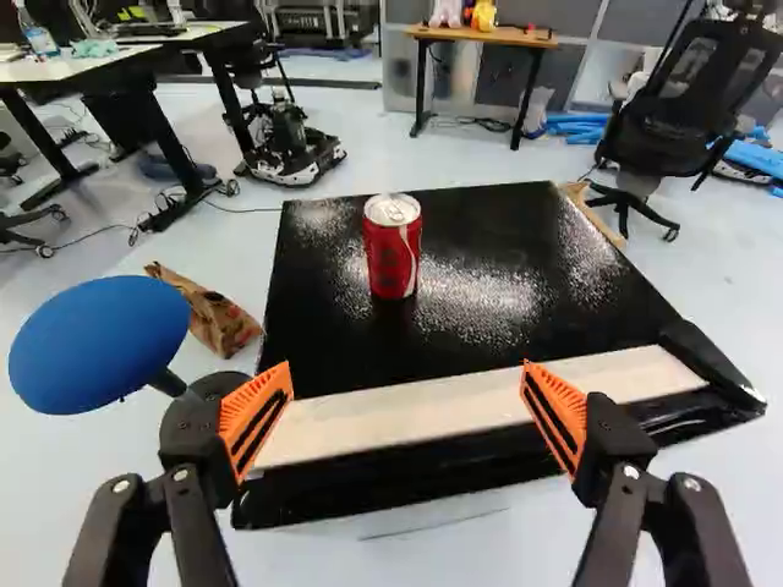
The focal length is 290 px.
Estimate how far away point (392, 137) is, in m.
2.533
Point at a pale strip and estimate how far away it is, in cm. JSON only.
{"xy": [427, 410], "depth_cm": 25.9}
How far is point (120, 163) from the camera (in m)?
2.233
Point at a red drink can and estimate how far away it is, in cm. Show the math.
Location: (392, 245)
Edges: (392, 193), (392, 300)
Span in the image = 300 − 193 = 107 px
Real span ≈ 11.6 cm
Depth = focal length × real span ÷ span in the image = 290 × 11.6 ÷ 107 = 31.4 cm
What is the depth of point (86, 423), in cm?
99.7
